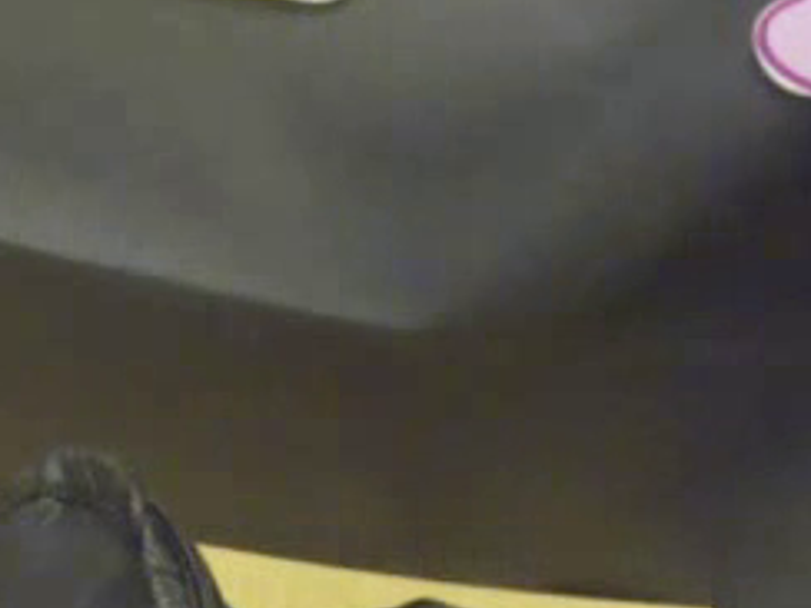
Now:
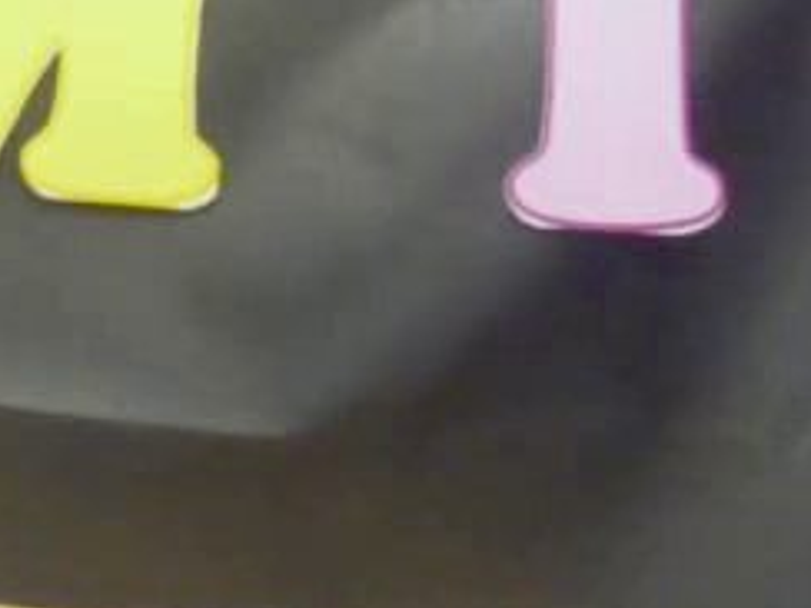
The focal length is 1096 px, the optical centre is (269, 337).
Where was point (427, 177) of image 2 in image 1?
[645, 2]
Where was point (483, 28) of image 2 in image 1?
out of view
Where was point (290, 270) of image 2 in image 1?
[444, 105]
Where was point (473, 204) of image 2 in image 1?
[705, 47]
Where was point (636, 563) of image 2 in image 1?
[806, 536]
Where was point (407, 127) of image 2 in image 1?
out of view
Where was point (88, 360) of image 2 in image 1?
[152, 196]
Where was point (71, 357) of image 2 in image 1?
[130, 189]
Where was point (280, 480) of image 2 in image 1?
[389, 381]
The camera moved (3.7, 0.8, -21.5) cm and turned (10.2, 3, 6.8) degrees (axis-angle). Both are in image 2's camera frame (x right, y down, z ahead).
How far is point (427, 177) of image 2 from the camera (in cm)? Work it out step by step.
Same point in image 1: (645, 2)
Lens distortion: too large to triangulate
Depth ≈ 79.9 cm
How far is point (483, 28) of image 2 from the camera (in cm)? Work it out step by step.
Same point in image 1: out of view, so can't triangulate
Depth ≈ 80.1 cm
